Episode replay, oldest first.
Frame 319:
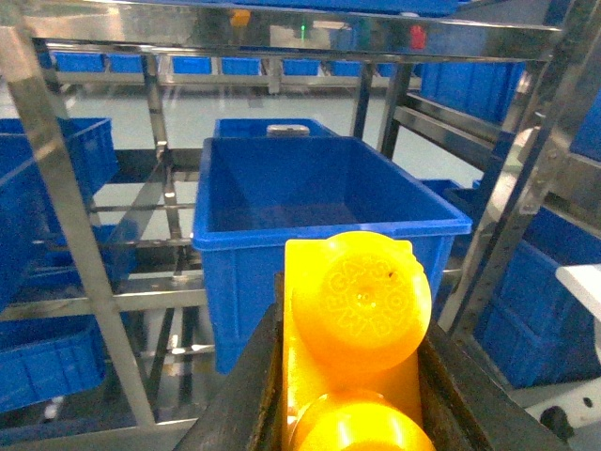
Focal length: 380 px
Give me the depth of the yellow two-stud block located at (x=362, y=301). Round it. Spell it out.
Three inches.
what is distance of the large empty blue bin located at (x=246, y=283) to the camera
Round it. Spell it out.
Nineteen inches.
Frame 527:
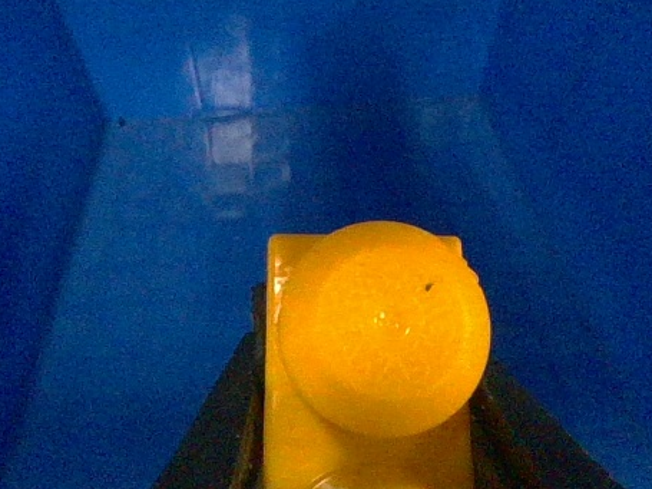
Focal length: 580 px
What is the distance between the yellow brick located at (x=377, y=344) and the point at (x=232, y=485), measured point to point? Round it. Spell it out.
One inch.
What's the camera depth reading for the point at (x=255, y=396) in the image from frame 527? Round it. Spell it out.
Three inches.
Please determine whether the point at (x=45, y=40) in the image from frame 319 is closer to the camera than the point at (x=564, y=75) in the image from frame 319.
Yes.
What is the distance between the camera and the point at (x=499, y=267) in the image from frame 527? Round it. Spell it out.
Fourteen inches.
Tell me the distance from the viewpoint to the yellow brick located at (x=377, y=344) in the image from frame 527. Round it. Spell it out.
Three inches.
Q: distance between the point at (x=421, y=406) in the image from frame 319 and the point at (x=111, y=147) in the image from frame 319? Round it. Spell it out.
Fifty-one inches.
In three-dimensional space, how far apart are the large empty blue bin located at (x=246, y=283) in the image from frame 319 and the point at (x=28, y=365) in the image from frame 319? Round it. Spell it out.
Twenty-seven inches.
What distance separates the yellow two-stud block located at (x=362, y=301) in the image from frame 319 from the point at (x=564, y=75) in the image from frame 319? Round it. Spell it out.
Twenty-six inches.
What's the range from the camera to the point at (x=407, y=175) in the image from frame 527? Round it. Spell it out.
Sixteen inches.
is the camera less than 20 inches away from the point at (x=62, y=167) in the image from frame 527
Yes.
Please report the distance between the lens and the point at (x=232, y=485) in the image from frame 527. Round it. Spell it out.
Three inches.
